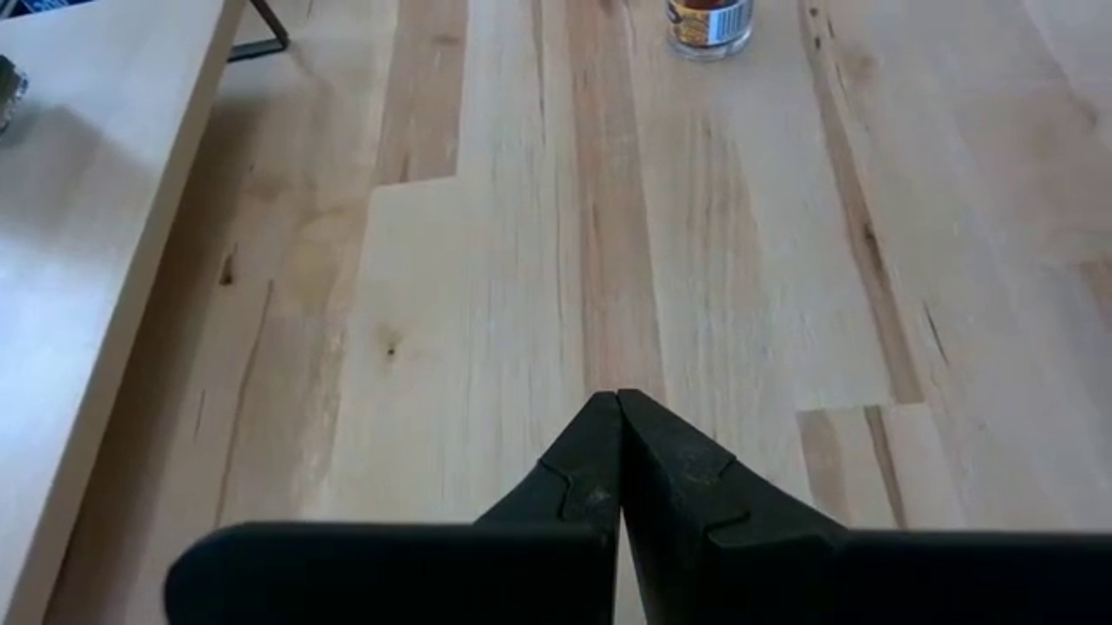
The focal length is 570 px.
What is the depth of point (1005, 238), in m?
0.209
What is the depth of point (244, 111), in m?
0.320
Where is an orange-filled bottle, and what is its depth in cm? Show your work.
Pixel: (713, 33)
Edge pixels: (669, 30), (751, 30)
Apparent span = 751 - 669 = 82 px
True span: about 3.8 cm
Distance from the camera = focal length * true span / apparent span = 570 * 3.8 / 82 = 26.4 cm
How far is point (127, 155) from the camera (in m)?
0.252
